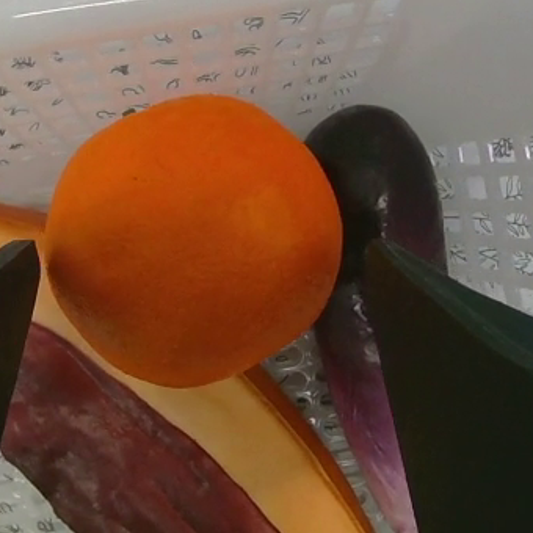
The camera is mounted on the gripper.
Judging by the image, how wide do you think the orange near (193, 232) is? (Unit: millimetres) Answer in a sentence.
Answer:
Edge to edge, the orange near (193, 232) spans 71 millimetres.
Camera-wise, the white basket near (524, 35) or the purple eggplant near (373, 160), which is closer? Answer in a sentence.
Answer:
Comparing the white basket near (524, 35) with the purple eggplant near (373, 160), the nearer to the camera is the white basket.
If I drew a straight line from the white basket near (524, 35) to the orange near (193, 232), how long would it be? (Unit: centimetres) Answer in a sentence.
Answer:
The actual distance between the white basket near (524, 35) and the orange near (193, 232) is close to 8.6 centimetres.
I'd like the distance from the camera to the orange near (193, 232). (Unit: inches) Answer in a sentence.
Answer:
The distance from the camera to the orange near (193, 232) is 5.2 inches.
